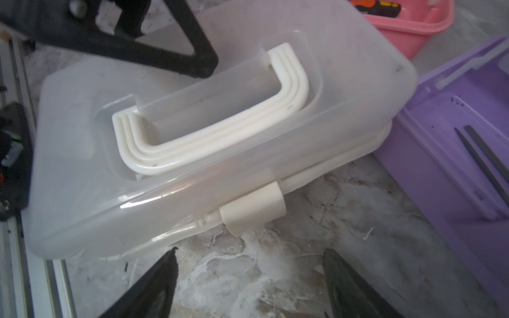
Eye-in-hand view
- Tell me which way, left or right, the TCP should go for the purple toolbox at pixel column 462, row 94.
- right
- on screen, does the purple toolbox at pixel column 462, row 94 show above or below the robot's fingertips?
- above
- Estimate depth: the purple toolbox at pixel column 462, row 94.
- approximately 23.2 cm
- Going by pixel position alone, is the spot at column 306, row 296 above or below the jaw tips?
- below
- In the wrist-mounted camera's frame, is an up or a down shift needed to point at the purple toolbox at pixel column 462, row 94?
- up
